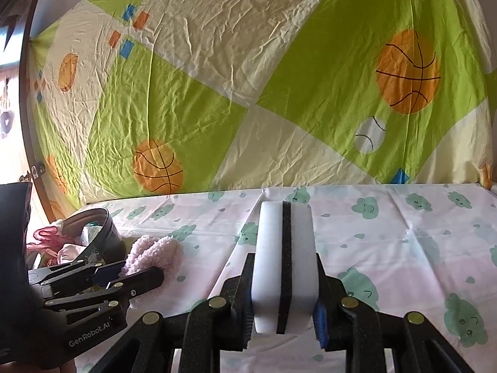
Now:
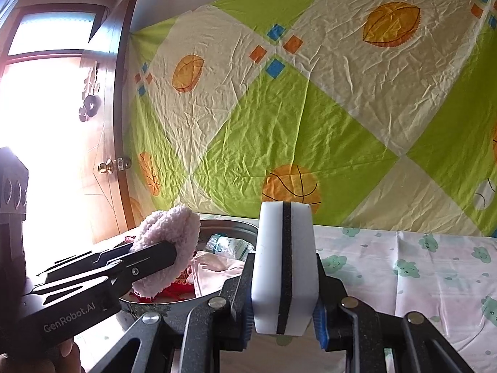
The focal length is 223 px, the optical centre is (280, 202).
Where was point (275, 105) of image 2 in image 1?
[128, 85]
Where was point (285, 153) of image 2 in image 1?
[141, 130]
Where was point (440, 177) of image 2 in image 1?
[306, 122]
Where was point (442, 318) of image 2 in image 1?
hidden
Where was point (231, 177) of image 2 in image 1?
[109, 162]
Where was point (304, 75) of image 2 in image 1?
[149, 48]
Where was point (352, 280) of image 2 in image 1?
[188, 252]
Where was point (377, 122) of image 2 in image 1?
[218, 77]
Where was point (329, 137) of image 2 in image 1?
[174, 104]
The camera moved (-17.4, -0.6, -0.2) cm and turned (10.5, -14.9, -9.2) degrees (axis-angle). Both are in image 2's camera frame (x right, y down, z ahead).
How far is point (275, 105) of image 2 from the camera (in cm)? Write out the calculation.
In image 1: (128, 85)
Lens distortion: too large to triangulate
Depth by eye ~ 46.4 cm
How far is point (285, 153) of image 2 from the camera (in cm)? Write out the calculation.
In image 1: (141, 130)
Lens distortion: too large to triangulate
Depth by eye ~ 48.7 cm
